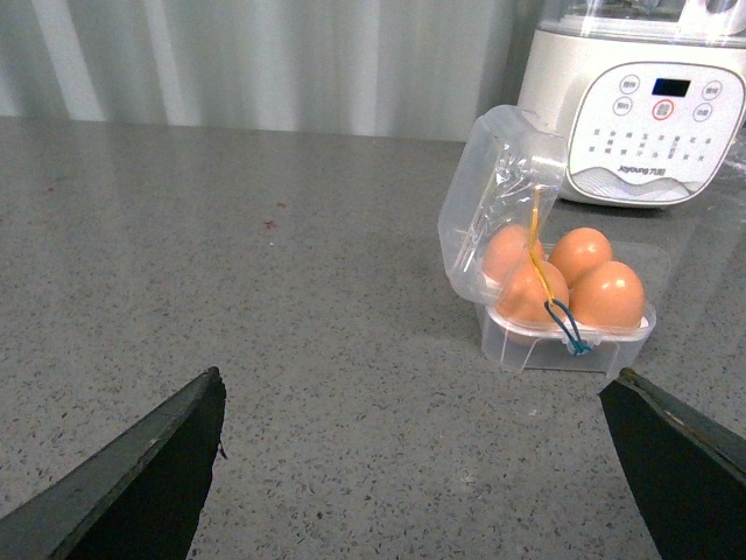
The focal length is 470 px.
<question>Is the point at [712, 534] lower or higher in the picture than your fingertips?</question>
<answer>The point at [712, 534] is lower in the picture.</answer>
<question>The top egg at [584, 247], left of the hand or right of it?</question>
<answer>It's right for the top egg at [584, 247].</answer>
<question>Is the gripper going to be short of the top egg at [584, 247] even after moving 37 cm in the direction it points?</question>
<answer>No.</answer>
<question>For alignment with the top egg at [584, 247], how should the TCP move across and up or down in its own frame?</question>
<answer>Go 12.8 cm right and 5.8 cm down.</answer>
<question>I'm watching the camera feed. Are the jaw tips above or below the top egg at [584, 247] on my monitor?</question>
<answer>In the image, the jaw tips are below the top egg at [584, 247].</answer>
